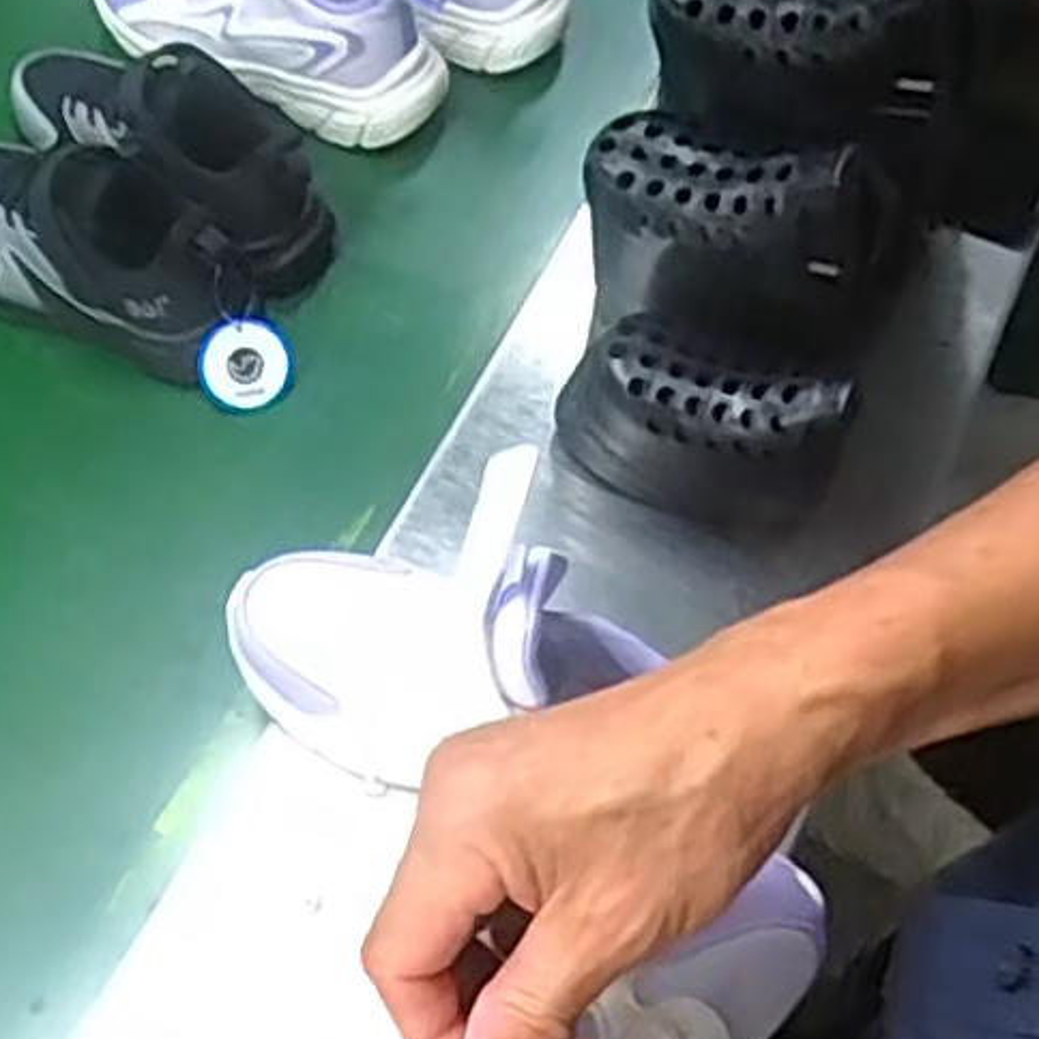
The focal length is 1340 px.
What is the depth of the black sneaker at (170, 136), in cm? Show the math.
Edges: (29, 55), (335, 259)
Real size across the line of sight ≈ 20.6 cm
Size in pixels = √((335 − 29)² + (259 − 55)²) = 368 px
Depth = focal length × real size / size in pixels = 1340 × 20.6 / 368 = 75.0 cm
